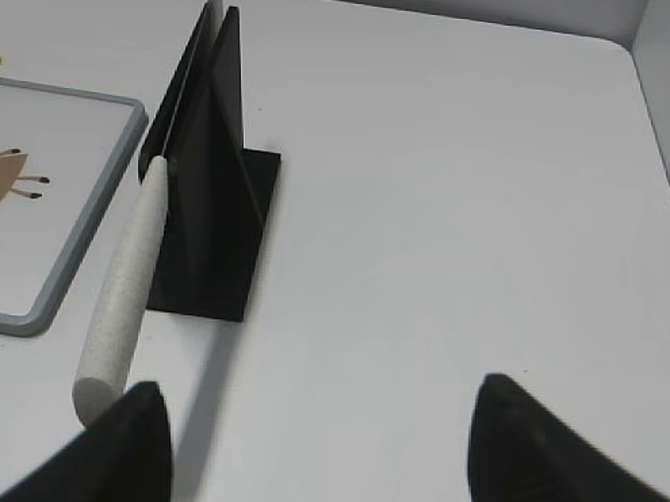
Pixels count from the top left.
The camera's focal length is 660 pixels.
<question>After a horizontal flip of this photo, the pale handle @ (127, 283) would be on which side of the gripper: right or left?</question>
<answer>Right.</answer>
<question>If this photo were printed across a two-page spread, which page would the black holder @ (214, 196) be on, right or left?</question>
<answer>Left.</answer>
